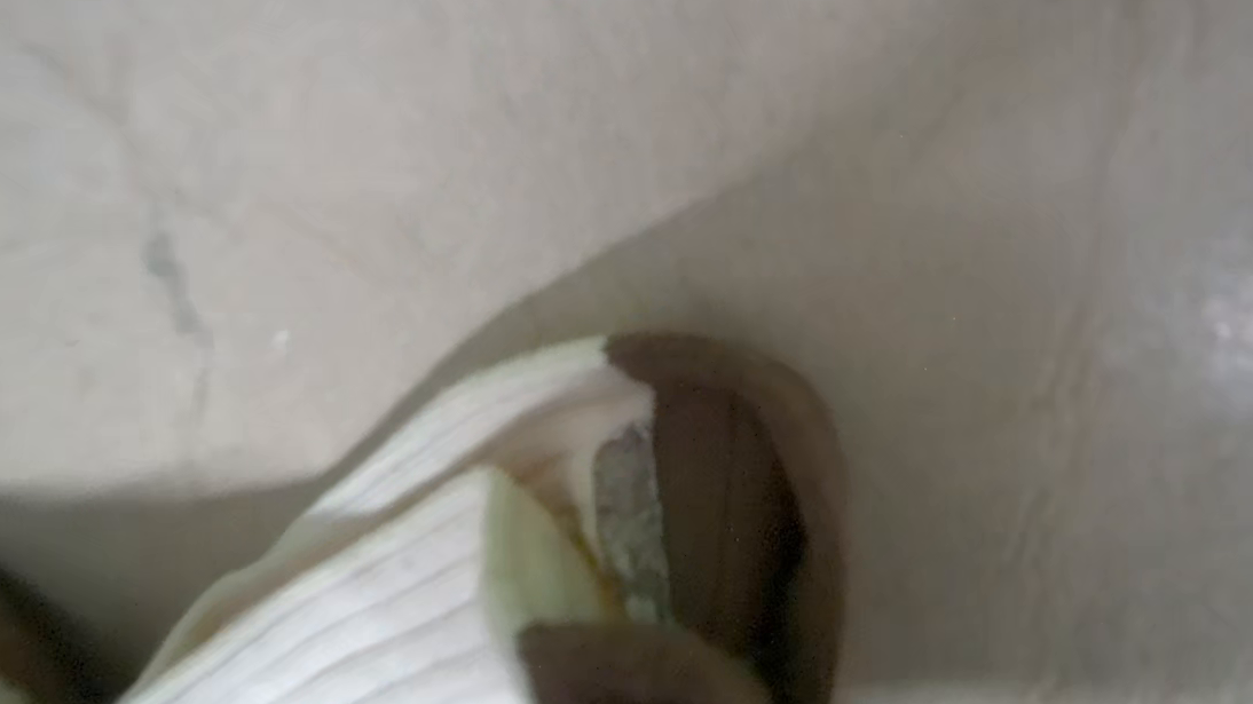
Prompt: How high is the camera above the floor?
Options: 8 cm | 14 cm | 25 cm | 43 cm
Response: 8 cm

